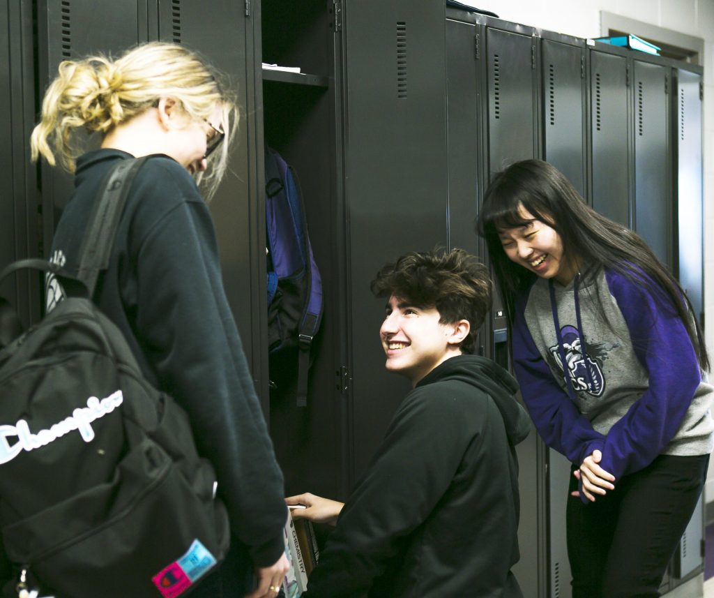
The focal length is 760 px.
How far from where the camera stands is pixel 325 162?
2213 mm

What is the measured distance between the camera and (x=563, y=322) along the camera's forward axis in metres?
2.13

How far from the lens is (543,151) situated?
110 inches

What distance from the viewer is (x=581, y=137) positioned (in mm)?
2949

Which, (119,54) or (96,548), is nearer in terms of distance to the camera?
(96,548)

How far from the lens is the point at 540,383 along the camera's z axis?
2270 millimetres

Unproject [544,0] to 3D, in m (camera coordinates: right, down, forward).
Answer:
(0.89, -1.41, 3.59)

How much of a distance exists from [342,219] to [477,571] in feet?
3.42

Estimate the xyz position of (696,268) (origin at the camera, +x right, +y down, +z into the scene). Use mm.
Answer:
(1575, -142, 3535)

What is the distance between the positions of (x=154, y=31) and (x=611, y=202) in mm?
2032

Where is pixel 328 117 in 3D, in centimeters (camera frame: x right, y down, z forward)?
(-8, -52, 217)

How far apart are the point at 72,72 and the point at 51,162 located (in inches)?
5.8

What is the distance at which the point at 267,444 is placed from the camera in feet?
3.76

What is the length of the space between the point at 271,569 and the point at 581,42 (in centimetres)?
246

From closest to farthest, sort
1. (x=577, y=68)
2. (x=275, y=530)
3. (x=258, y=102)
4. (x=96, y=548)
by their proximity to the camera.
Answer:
(x=96, y=548) → (x=275, y=530) → (x=258, y=102) → (x=577, y=68)

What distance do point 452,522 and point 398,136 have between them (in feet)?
3.78

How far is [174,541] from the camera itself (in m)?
1.00

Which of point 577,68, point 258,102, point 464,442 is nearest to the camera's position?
point 464,442

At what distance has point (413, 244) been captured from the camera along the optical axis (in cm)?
224

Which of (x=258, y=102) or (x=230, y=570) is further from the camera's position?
(x=258, y=102)

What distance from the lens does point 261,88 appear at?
6.41 feet

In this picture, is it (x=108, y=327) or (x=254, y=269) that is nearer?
(x=108, y=327)

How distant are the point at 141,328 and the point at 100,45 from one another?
2.76 ft
